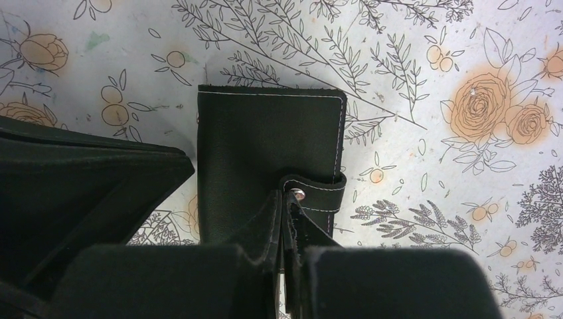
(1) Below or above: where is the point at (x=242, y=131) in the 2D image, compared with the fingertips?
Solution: Above
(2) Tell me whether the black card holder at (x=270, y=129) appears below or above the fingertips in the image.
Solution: Above
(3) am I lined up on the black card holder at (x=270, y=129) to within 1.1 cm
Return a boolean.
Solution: False
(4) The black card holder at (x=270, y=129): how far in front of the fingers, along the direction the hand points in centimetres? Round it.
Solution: 3
